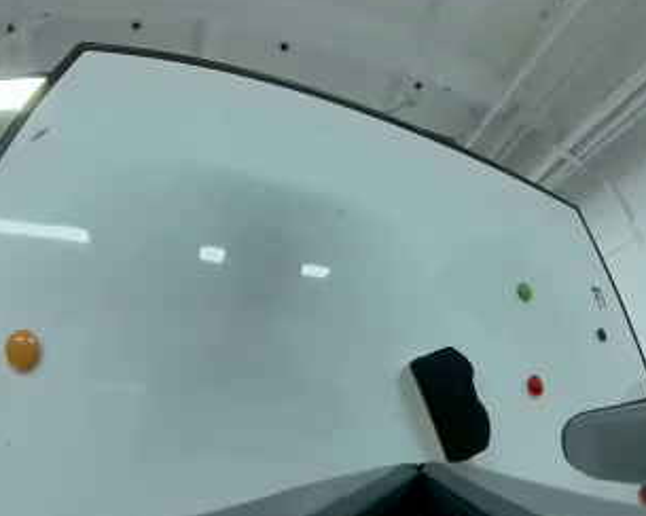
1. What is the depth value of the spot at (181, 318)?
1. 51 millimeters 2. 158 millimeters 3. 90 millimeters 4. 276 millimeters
4. 276 millimeters
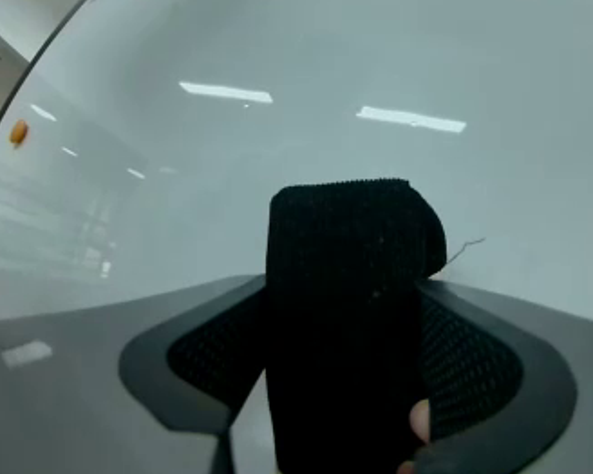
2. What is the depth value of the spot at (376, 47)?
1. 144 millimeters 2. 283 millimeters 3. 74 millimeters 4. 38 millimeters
1. 144 millimeters
